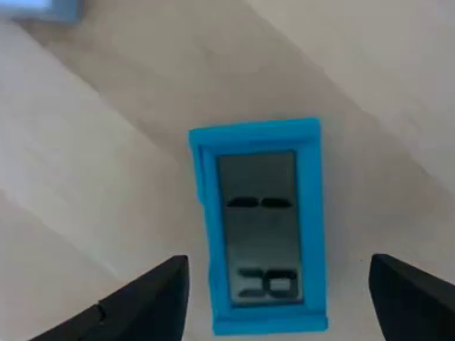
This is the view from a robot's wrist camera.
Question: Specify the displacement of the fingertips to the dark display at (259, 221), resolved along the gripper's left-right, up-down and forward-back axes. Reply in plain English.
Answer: The dark display at (259, 221) is 0.007 m to the left, 0.014 m up and 0.003 m forward.

